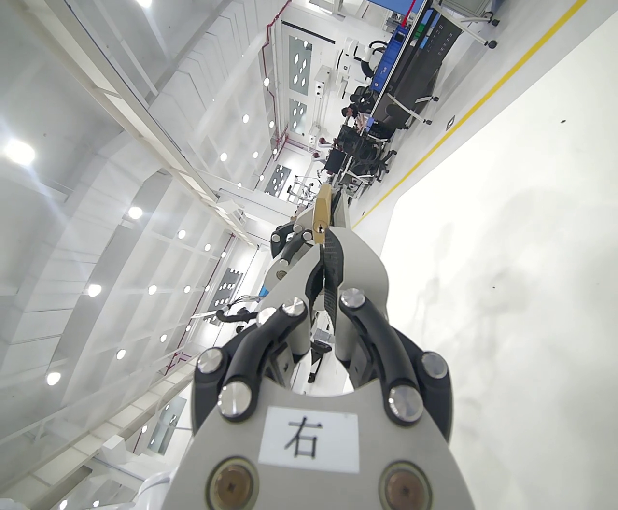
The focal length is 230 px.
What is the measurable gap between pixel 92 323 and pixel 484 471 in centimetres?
454.5

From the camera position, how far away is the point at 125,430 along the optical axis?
372.8 centimetres

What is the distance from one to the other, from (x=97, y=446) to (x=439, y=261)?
559.3 centimetres

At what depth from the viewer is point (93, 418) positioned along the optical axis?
3.386m

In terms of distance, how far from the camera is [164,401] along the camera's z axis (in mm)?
4635

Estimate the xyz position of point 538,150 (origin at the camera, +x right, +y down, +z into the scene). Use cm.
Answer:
(22.7, -9.0, 22.6)

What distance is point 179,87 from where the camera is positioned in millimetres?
3082

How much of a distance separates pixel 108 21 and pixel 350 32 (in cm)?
410.8

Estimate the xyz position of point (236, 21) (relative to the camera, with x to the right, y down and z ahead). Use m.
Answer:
(-1.242, -3.448, 3.487)

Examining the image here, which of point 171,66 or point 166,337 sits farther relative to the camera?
point 166,337

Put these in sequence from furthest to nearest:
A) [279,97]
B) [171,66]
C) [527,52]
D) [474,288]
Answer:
1. [279,97]
2. [171,66]
3. [527,52]
4. [474,288]

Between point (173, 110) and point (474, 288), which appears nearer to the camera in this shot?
point (474, 288)

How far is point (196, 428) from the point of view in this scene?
0.056 metres

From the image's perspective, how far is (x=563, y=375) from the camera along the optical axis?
5.42 inches

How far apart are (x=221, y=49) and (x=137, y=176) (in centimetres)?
233.2

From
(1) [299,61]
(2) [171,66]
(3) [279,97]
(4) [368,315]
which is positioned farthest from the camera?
(3) [279,97]

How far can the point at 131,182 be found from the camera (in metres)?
3.041

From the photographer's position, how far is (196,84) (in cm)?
330.0

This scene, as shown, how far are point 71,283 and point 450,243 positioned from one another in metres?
3.989

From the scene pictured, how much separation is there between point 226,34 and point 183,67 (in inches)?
37.78

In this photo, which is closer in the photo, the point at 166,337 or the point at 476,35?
the point at 476,35

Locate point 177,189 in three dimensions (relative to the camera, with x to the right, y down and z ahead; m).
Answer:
(-2.447, -0.898, 4.076)

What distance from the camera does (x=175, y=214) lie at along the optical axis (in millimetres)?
4230
